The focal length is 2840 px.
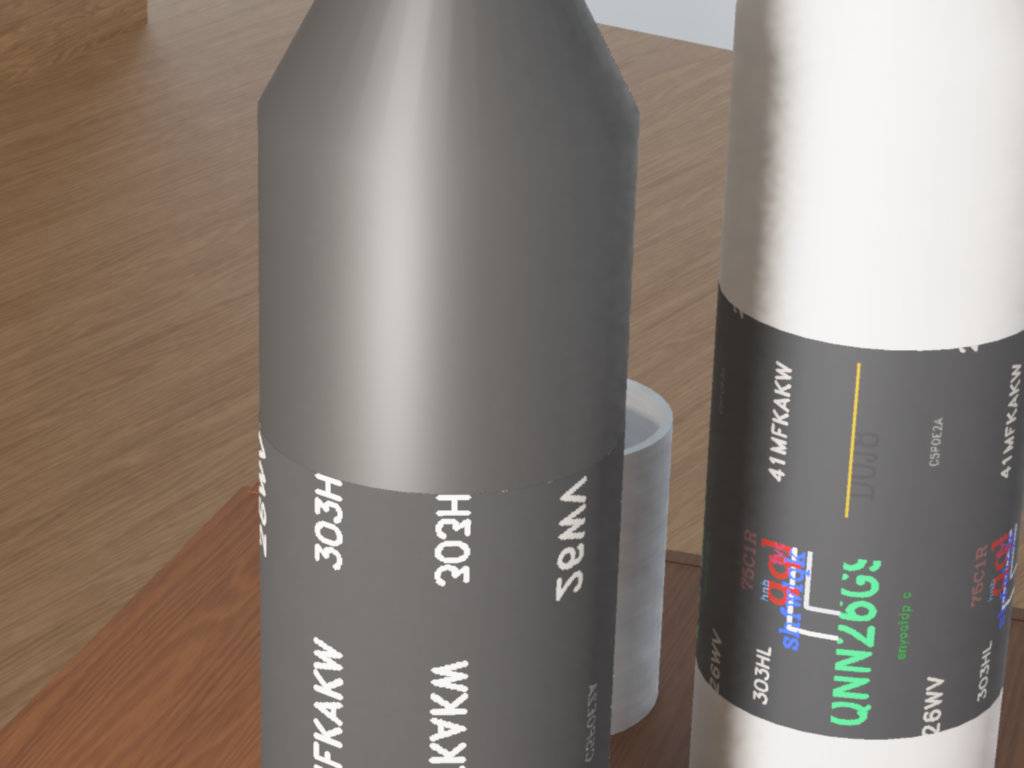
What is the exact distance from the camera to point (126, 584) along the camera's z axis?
11.581ft

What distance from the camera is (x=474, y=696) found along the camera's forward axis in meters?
0.67

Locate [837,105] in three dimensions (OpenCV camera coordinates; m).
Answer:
(0.081, -0.070, 0.712)

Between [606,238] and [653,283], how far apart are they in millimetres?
3919

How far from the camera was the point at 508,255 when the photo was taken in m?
0.62

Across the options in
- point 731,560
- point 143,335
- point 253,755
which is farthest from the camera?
point 143,335

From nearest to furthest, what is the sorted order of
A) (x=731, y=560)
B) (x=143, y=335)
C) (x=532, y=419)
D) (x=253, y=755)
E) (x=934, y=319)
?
(x=532, y=419), (x=934, y=319), (x=731, y=560), (x=253, y=755), (x=143, y=335)

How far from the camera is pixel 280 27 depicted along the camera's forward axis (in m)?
5.86

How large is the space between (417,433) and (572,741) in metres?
0.10

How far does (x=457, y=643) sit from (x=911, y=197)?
166mm

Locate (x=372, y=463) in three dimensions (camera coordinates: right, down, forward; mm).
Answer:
(-32, 18, 643)

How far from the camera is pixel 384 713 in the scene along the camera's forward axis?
2.189 ft

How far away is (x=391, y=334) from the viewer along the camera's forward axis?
0.63 m

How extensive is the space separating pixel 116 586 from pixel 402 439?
2932 mm

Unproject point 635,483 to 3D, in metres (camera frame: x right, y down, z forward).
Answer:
(0.036, 0.029, 0.825)

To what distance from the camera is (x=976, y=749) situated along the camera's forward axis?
2.610 ft

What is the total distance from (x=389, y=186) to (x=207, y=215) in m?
4.21

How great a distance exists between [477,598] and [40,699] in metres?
0.25

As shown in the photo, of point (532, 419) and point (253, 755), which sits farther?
point (253, 755)

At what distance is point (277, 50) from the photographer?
570.1 cm

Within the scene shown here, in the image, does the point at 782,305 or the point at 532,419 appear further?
the point at 782,305

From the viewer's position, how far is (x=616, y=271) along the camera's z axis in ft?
2.13

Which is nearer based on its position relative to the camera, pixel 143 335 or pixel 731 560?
pixel 731 560
